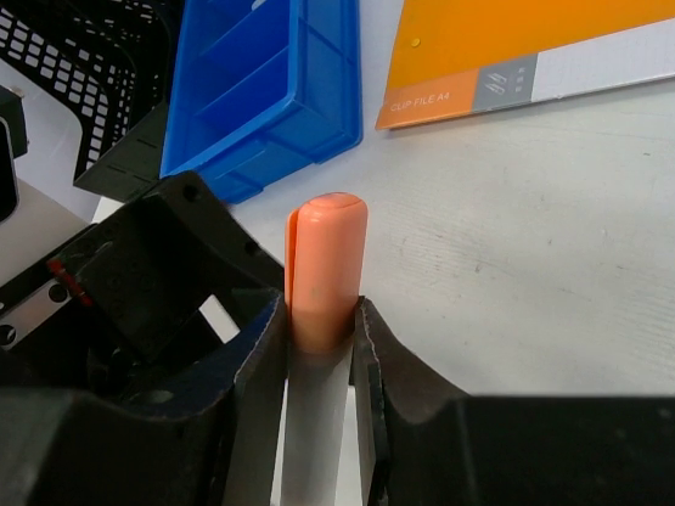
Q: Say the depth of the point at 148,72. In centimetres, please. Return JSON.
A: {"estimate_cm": 73}
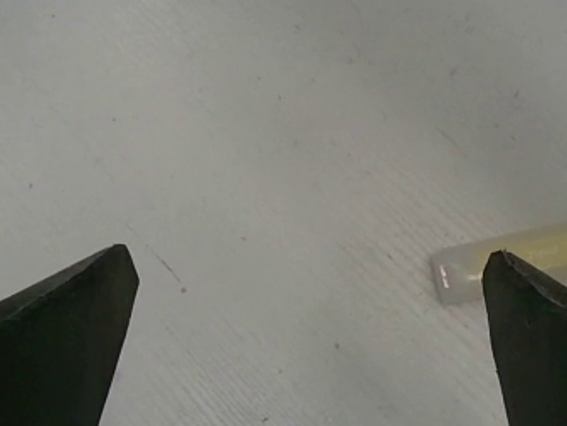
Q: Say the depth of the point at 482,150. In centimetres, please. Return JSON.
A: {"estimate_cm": 29}
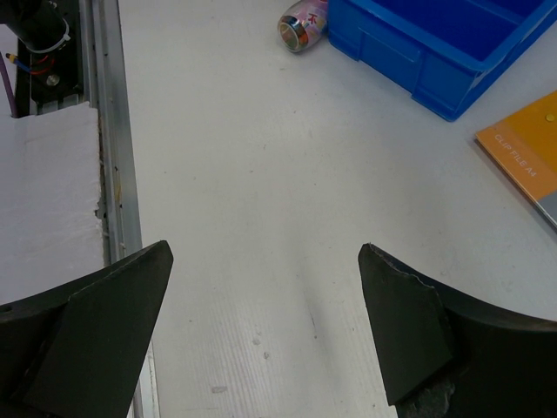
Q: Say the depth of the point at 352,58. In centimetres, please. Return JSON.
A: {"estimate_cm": 41}
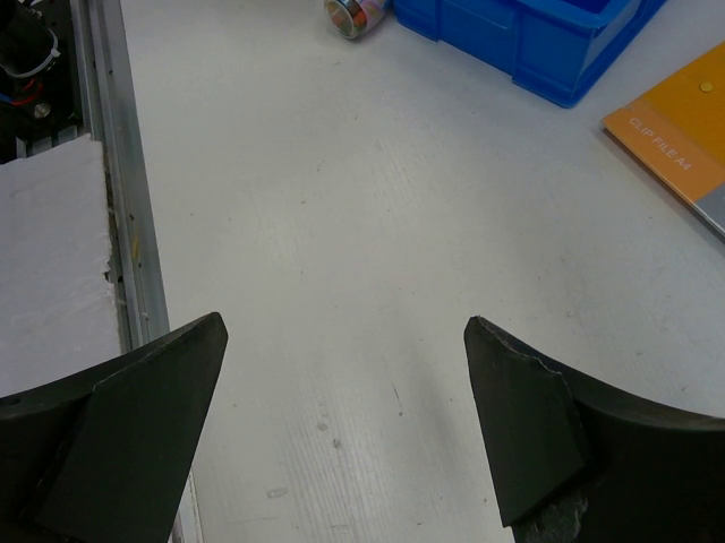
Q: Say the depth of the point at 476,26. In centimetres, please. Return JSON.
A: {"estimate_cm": 34}
